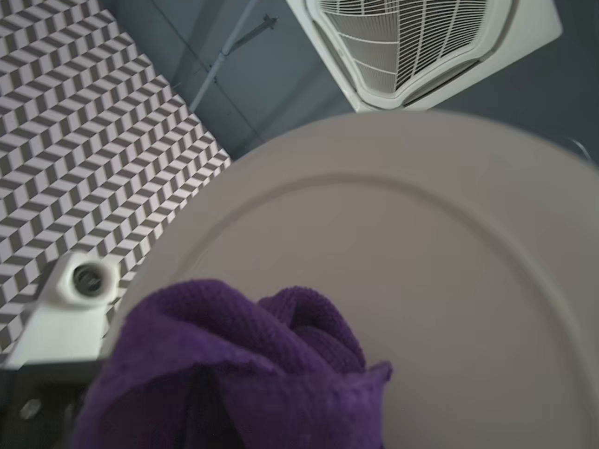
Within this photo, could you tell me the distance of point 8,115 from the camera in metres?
0.535

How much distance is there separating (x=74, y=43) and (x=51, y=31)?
4.0 centimetres

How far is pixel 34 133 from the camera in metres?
0.556

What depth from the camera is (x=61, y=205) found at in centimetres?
56.5

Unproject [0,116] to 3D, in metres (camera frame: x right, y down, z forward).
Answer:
(-0.541, -0.183, 0.528)

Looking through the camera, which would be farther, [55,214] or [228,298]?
[55,214]

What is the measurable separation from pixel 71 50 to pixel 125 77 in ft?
0.344

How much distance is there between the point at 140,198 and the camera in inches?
25.90

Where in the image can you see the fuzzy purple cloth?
(231,378)

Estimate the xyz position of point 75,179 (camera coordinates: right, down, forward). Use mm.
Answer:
(-443, -83, 586)

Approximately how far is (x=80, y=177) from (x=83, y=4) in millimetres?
355

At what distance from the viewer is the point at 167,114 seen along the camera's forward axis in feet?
2.349

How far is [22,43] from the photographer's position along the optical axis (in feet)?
1.848

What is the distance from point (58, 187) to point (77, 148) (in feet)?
0.275

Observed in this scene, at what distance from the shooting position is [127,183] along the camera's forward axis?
0.644 m

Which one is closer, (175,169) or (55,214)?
(55,214)

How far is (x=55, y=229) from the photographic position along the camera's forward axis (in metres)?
0.556
